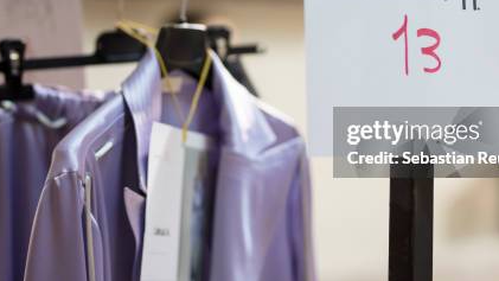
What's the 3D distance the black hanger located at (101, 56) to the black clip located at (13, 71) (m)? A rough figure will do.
0.1
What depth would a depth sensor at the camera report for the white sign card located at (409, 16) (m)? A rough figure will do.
1.0
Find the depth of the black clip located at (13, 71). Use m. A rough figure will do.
1.3
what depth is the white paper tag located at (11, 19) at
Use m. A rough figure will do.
1.4
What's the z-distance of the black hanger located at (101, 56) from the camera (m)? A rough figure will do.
1.3
